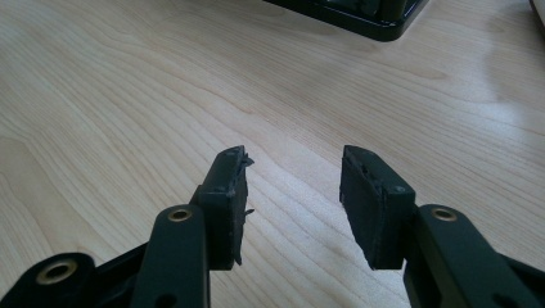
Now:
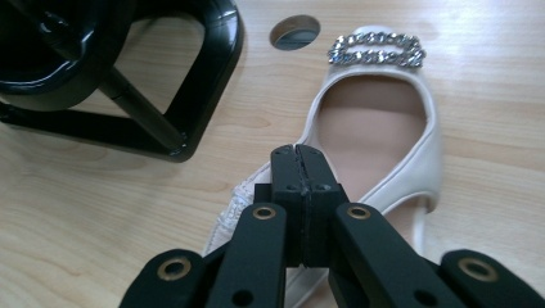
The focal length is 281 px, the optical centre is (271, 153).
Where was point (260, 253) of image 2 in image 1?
on the gripper
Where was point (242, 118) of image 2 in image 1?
[464, 18]
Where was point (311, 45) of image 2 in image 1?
out of view
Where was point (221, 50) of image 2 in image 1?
out of view
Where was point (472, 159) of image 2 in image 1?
out of view
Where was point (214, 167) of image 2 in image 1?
[426, 55]
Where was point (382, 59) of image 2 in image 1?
out of view
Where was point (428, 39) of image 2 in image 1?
out of view
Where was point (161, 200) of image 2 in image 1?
[356, 70]
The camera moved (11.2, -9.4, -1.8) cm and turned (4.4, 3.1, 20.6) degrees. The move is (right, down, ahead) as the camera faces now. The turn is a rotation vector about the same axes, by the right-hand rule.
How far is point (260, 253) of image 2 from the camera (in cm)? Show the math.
Same point in image 1: it moves with the camera, so can't triangulate
Depth: about 5.9 cm
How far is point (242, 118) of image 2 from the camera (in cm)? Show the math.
Same point in image 1: (464, 18)
Lens distortion: small
With the camera's turn undone = (464, 18) rotated by (-4.4, -3.1, -20.6) degrees = (384, -5)
Parallax in x = 384 - 242 = 142 px
Pixels from centre = 384 - 271 = 113 px
Depth = (focal length * move right - pixels from centre * move ahead) / parallax = (281 * 11.2 - 113 * (-1.8)) / 142 = (3147.2 - (-203.4)) / 142 = 3350.6 / 142 = 23.6 cm
